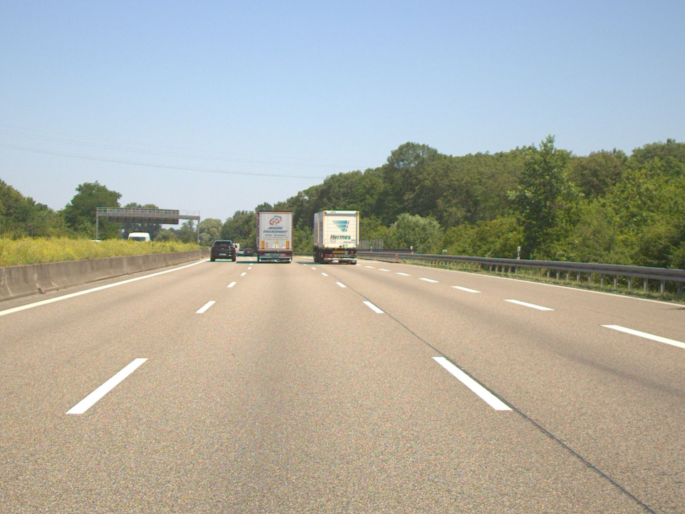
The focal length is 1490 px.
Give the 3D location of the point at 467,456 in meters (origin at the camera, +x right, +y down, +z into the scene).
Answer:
(0.88, 1.39, 10.49)

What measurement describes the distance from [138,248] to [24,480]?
197ft

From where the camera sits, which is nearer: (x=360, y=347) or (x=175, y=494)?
(x=175, y=494)

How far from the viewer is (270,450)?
421 inches

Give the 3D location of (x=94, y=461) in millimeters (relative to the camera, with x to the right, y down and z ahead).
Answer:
(-1684, 1377, 10071)

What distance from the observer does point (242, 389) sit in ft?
49.3

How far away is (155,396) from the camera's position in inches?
562

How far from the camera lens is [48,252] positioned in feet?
142

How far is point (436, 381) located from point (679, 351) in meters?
5.82

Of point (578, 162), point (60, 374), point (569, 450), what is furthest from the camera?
point (578, 162)

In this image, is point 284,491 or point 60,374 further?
point 60,374

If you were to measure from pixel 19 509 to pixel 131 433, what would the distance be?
3.35m

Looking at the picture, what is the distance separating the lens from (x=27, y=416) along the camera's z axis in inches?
494

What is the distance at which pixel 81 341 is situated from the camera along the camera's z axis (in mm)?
21668

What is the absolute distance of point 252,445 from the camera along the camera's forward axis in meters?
11.0

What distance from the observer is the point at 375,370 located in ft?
57.0

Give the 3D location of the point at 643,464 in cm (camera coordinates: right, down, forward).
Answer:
(205, 140, 1021)

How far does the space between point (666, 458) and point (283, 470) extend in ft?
9.00

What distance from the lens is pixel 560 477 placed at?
9.70 metres

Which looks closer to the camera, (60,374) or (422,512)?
(422,512)

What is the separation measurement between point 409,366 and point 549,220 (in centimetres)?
5932

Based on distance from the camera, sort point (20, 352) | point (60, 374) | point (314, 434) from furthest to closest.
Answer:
1. point (20, 352)
2. point (60, 374)
3. point (314, 434)

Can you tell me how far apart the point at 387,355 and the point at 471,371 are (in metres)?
2.41
